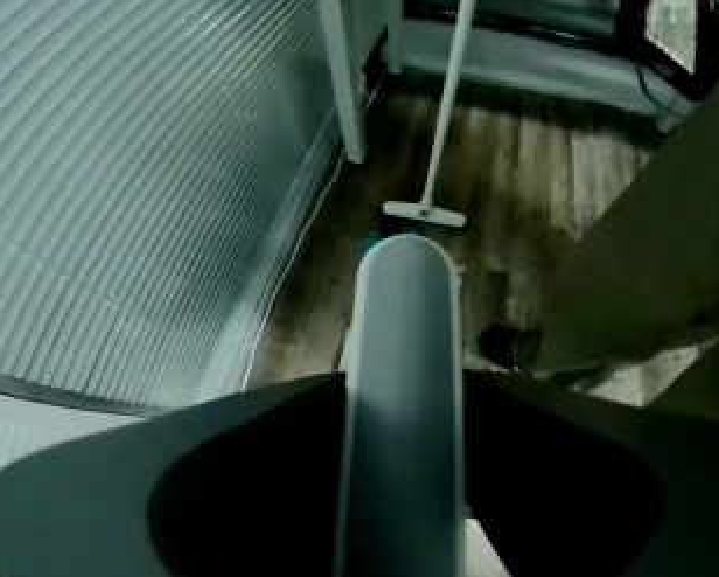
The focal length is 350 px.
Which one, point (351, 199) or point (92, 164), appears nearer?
point (92, 164)

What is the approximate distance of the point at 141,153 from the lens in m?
0.45

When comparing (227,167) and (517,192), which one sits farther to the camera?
(517,192)

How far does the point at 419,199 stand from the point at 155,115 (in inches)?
28.96

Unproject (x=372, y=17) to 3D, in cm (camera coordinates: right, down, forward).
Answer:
(2.3, -92.3, 98.2)

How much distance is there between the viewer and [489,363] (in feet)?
2.76

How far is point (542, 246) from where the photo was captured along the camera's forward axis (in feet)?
3.01

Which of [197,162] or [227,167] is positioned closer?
[197,162]

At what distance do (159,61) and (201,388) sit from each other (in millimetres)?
675

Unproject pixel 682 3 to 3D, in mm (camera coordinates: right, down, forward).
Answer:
(219, -184, 128)

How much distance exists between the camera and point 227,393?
825mm

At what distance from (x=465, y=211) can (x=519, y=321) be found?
0.35 metres

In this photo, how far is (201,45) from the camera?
0.47 meters

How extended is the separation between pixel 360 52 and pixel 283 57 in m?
0.47

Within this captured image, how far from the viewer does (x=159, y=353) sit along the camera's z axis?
632mm

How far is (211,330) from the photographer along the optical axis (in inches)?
30.90

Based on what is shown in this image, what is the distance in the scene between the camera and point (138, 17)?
34.1 centimetres

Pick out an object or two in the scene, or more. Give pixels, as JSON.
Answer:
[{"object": "dustpan handle", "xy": [400, 438]}, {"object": "broom", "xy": [458, 57]}]
